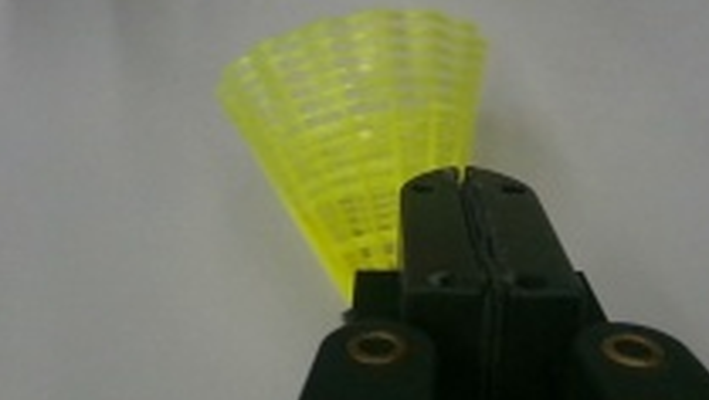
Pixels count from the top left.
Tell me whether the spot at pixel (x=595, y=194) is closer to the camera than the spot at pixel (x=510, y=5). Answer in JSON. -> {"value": true}
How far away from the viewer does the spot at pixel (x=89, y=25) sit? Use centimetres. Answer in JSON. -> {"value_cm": 25.0}
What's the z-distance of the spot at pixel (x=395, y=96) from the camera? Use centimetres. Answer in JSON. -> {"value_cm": 14.6}
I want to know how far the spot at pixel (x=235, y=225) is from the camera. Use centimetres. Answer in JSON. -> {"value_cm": 20.1}
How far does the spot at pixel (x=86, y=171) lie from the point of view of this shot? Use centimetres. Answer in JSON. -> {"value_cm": 22.0}
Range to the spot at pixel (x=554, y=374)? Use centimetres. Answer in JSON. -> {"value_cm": 7.6}
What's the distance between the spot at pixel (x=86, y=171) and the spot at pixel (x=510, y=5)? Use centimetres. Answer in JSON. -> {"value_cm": 13.6}
